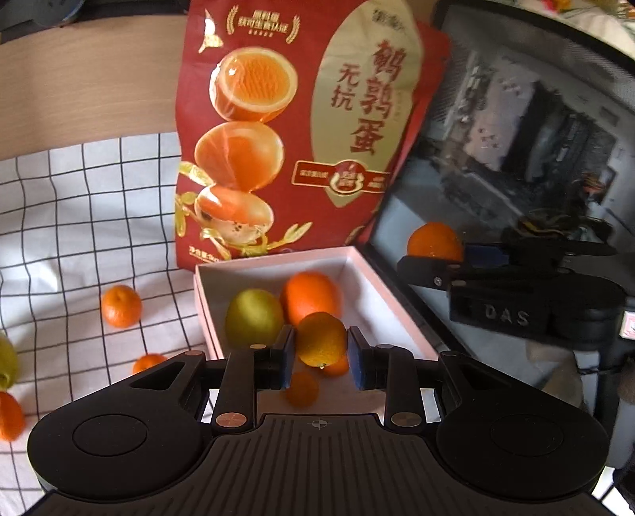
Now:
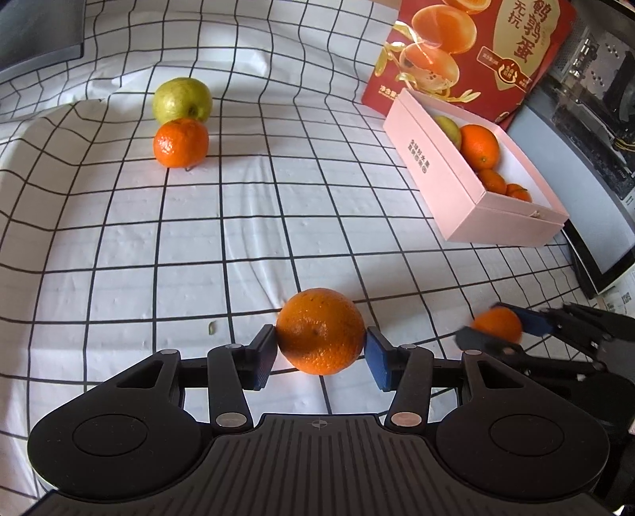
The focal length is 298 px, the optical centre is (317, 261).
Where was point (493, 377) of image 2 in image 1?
on the gripper
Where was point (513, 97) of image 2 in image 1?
[364, 206]
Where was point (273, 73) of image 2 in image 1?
[66, 282]
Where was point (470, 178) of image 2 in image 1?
hidden
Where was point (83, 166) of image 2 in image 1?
out of view
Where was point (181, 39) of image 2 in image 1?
out of view
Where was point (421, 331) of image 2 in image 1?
out of view
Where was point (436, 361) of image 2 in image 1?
on the gripper
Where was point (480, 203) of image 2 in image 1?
hidden
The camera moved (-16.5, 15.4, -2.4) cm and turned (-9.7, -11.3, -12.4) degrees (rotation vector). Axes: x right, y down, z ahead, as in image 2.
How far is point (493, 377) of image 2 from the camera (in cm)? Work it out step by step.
In image 1: it moves with the camera, so can't triangulate
Depth by eye ≈ 7.4 cm
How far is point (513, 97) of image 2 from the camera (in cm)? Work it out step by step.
In image 1: (364, 206)
Lens distortion: too large to triangulate
Depth by eye ≈ 32.8 cm
